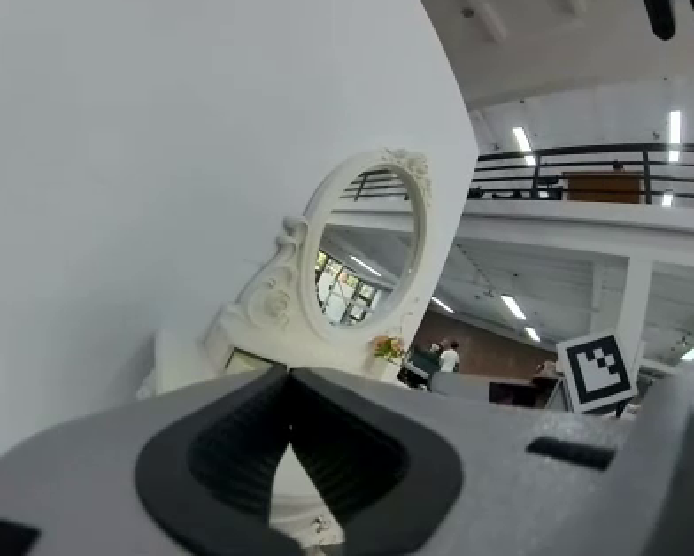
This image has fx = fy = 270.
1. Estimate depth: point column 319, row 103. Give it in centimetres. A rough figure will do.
Roughly 67 cm from the viewpoint.
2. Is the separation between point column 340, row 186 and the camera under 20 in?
no
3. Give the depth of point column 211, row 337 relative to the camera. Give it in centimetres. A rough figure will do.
It's roughly 61 cm from the lens.
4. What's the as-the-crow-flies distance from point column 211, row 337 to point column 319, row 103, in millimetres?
Roughly 720 mm.
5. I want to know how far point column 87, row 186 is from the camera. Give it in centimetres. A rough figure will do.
Close to 37 cm.
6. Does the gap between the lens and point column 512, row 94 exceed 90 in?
yes
